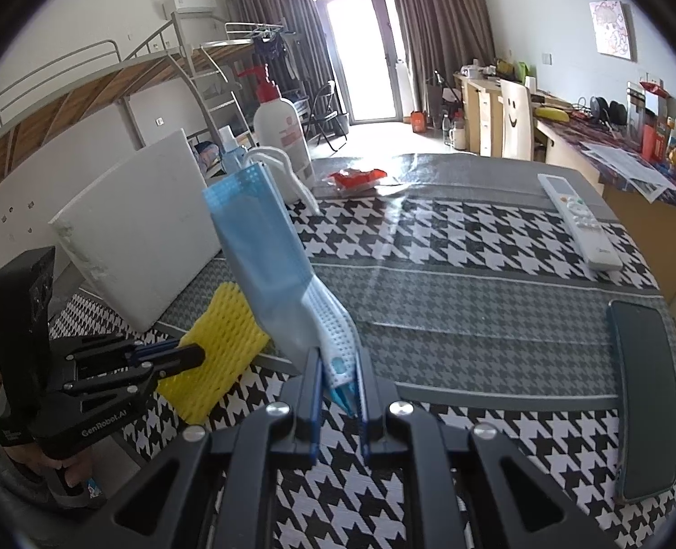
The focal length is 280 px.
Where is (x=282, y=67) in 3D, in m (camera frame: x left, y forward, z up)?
(0.754, 2.969, 2.850)

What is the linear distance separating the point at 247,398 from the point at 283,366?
3.6 centimetres

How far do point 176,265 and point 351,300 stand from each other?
199 millimetres

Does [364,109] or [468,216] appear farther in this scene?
[364,109]

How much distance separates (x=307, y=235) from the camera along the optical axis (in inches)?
12.16

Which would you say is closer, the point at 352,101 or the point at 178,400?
the point at 178,400

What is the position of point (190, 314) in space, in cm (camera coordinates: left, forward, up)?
(15.2, 25.5, -4.0)

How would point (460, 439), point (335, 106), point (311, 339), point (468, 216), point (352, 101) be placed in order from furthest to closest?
point (352, 101) → point (335, 106) → point (468, 216) → point (311, 339) → point (460, 439)

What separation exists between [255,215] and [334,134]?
3480mm

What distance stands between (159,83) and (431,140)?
9.972 ft

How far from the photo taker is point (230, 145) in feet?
1.24

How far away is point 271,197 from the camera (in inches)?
5.20

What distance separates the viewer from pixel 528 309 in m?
0.18

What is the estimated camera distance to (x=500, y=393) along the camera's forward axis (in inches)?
5.54

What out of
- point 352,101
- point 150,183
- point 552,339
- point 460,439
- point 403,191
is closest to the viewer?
point 460,439

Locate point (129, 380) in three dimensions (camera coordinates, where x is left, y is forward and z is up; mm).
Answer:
(130, 126, -64)

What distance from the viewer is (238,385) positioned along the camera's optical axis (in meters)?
0.18

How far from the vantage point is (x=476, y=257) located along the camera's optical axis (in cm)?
23.0

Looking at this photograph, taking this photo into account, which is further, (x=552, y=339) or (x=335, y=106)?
(x=335, y=106)

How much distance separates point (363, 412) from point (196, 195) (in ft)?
0.96

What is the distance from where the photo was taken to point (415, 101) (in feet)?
9.63

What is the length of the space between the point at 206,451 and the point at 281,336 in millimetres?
83

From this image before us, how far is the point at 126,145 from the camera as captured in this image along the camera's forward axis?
1.84 metres
